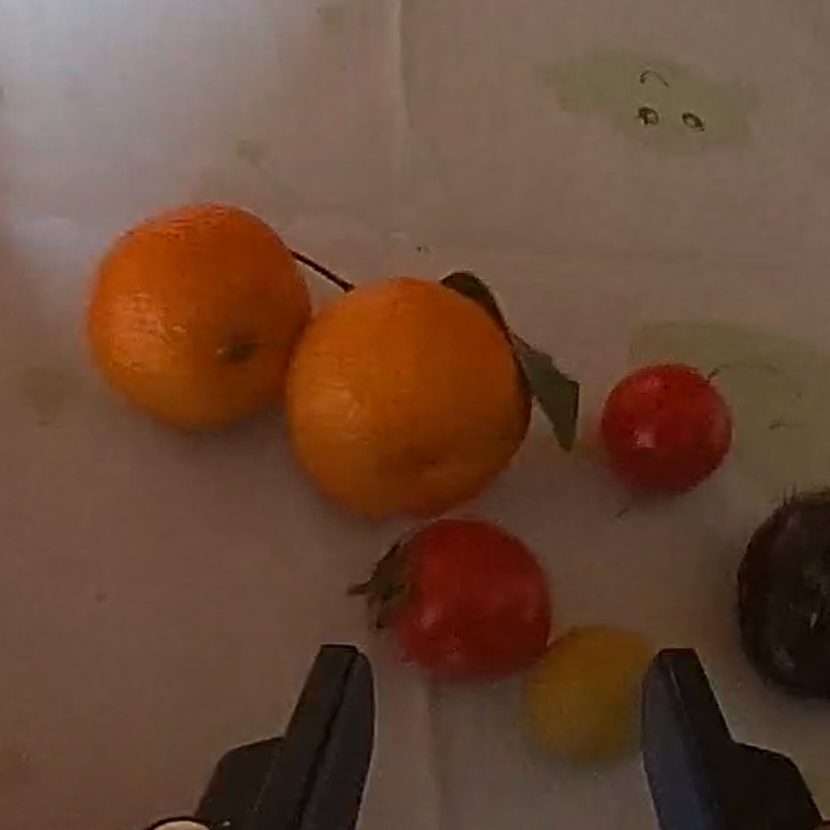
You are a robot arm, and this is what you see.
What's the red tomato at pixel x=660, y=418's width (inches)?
1.0 in.

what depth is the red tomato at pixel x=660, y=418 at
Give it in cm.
16.9 cm.

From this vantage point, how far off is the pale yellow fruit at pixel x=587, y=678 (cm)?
14.0 cm.

